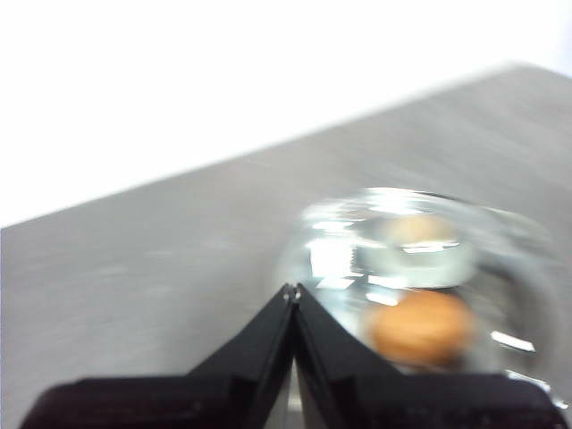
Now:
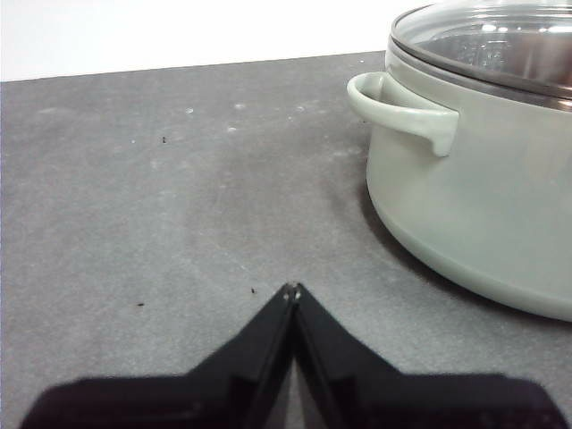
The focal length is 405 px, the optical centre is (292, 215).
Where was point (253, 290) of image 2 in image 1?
out of view
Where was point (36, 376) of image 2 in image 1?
out of view
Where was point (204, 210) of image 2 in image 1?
hidden
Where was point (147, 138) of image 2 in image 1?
[71, 327]
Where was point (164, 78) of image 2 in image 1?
[64, 225]
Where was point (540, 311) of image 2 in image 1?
out of view
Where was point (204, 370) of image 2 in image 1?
on the gripper
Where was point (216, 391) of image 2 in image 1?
on the gripper
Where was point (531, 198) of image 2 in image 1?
out of view
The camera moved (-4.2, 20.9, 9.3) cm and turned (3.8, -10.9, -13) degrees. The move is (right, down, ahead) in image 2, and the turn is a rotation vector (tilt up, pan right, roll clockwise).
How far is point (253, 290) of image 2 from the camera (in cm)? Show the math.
Match in image 1: out of view, so can't triangulate
Depth ≈ 27.2 cm
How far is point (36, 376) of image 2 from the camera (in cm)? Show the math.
Match in image 1: out of view, so can't triangulate
Depth ≈ 22.5 cm
